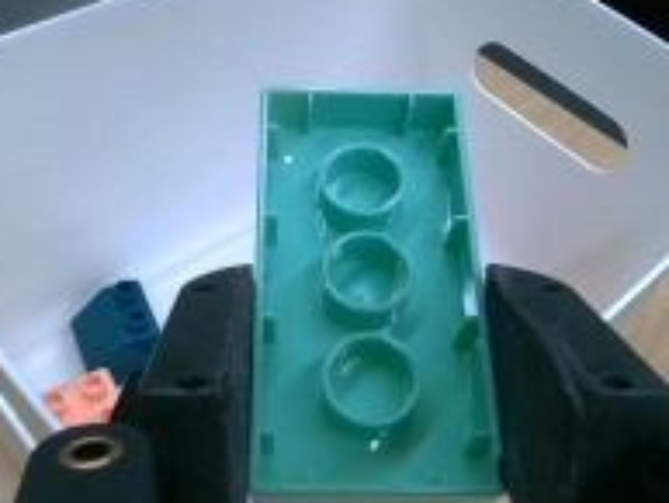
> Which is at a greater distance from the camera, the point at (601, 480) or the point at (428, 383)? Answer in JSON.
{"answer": "point at (428, 383)"}
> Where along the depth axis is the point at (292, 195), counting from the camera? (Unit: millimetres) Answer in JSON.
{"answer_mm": 120}
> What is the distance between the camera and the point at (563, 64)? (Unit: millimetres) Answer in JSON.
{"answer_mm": 322}
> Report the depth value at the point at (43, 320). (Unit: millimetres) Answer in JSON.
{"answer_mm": 312}
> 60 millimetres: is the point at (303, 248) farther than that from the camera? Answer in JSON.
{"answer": true}
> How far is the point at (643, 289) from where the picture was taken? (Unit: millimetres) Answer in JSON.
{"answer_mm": 207}
